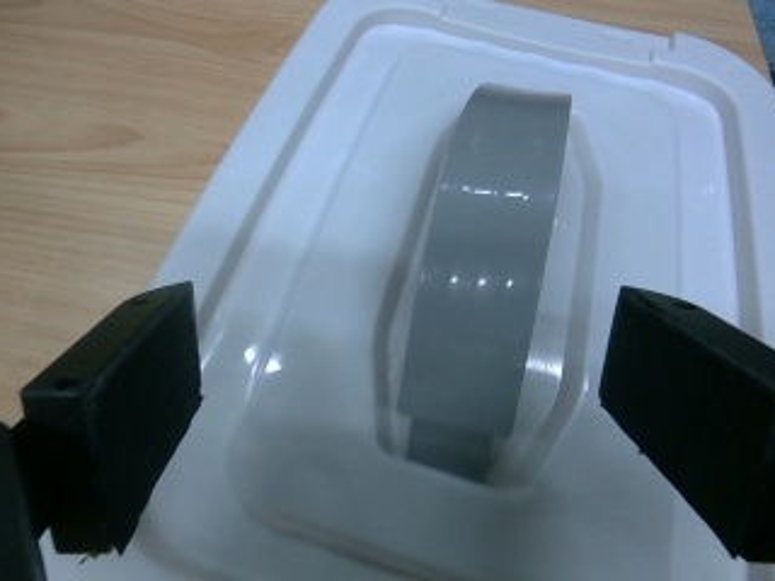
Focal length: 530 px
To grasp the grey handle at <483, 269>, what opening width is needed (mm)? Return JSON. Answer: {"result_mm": 24}
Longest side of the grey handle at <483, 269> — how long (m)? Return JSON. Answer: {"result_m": 0.094}
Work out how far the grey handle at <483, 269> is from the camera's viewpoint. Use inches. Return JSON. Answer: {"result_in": 4.2}
